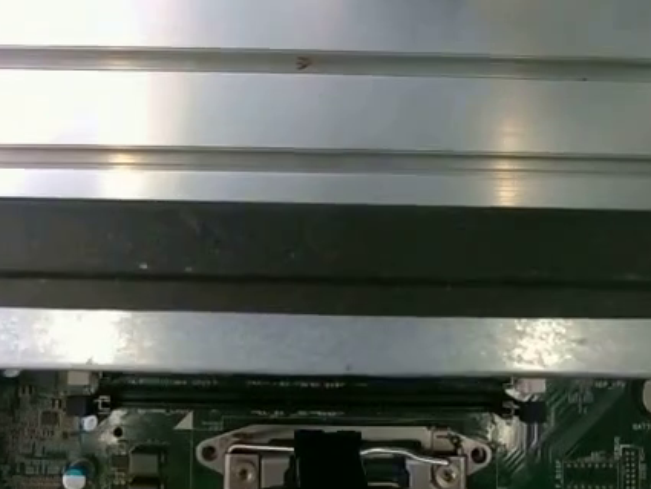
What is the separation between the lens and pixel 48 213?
64 mm

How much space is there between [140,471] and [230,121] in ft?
0.439

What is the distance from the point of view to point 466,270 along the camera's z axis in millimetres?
67

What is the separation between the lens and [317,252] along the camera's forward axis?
0.066 metres

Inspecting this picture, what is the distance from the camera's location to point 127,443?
0.685ft

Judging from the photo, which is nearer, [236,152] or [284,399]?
[284,399]

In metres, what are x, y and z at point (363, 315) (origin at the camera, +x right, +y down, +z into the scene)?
(0.004, 0.008, 0.067)

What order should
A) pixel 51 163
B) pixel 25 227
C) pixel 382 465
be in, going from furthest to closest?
1. pixel 51 163
2. pixel 382 465
3. pixel 25 227

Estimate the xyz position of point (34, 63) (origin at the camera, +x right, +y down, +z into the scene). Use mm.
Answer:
(-117, -73, 235)

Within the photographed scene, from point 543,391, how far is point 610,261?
0.485ft

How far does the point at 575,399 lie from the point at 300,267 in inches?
7.41

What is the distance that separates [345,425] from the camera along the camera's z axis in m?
0.211

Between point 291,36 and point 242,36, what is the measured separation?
0.020m

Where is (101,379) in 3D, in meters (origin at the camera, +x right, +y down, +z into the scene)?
(-0.074, 0.045, 0.199)

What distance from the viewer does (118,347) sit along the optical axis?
0.066 metres

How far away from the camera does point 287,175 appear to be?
0.796 ft

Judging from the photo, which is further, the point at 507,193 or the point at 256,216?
the point at 507,193

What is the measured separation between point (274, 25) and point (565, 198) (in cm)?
13.6

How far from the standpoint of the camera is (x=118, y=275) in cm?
6.5

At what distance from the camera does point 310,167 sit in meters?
0.244

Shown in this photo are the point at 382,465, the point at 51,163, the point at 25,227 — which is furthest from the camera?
the point at 51,163

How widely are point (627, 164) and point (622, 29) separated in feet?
0.182

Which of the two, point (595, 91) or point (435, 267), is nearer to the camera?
point (435, 267)
